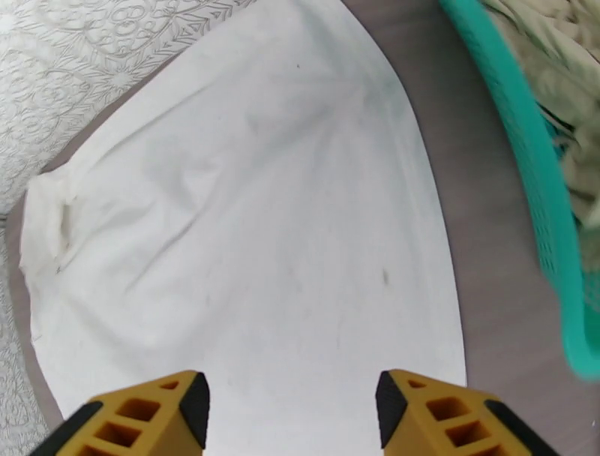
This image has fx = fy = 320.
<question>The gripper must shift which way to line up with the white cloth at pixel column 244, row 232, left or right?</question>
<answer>left</answer>
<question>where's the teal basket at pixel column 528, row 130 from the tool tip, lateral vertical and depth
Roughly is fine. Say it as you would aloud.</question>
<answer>right nine centimetres, up eight centimetres and forward five centimetres</answer>
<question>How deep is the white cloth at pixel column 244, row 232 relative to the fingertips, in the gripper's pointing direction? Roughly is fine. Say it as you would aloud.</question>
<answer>seventeen centimetres</answer>
